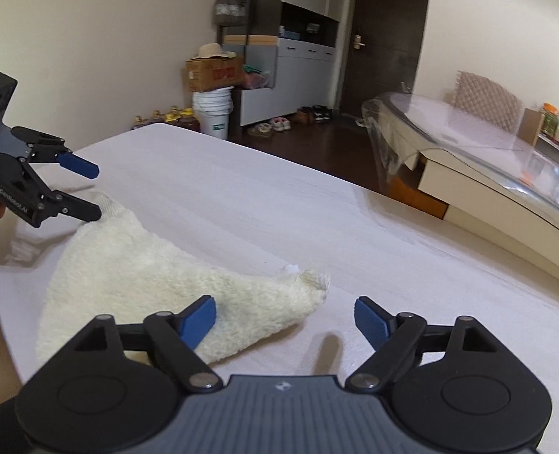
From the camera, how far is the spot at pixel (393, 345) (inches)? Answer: Around 2.9 inches
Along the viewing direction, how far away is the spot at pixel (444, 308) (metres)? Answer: Around 0.187 metres
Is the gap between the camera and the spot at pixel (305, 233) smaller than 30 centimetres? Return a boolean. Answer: True
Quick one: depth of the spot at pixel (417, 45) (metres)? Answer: Around 2.303 metres
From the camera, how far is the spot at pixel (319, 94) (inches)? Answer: Around 116.9 inches
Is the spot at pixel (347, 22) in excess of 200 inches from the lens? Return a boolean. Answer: False
